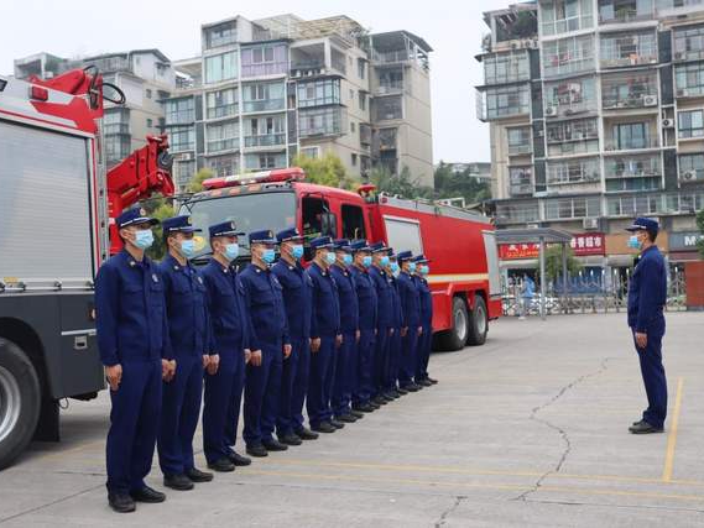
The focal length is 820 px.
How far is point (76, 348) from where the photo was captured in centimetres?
698

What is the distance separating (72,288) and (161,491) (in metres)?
2.14

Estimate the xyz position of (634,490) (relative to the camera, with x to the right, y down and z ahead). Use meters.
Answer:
(1.86, 1.50, 5.43)

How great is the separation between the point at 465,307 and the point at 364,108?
165 feet

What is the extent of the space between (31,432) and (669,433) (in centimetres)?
548

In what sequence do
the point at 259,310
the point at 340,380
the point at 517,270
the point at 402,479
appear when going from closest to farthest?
the point at 402,479 < the point at 259,310 < the point at 340,380 < the point at 517,270

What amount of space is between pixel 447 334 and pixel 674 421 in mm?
8146

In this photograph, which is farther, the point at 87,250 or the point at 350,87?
the point at 350,87

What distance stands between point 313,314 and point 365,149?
57.6 metres

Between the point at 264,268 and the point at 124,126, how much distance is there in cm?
6024

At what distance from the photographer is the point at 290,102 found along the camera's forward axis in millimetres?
59984

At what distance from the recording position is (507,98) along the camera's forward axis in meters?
56.0

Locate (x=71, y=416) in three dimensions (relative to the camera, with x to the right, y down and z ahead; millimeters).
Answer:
(-3230, 1750, 9509)

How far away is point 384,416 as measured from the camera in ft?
28.5

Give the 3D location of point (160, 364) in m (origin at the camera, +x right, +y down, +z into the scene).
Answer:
(-1.27, 0.66, 5.46)

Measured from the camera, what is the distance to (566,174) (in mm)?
53834

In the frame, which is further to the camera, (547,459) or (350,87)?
(350,87)

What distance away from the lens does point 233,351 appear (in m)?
6.44

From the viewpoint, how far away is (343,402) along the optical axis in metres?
8.51

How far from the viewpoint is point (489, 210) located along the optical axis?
76.2ft

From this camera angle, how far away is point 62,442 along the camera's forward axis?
778cm

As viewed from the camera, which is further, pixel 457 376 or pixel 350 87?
pixel 350 87

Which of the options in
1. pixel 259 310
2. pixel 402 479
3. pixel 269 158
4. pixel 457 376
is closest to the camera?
pixel 402 479
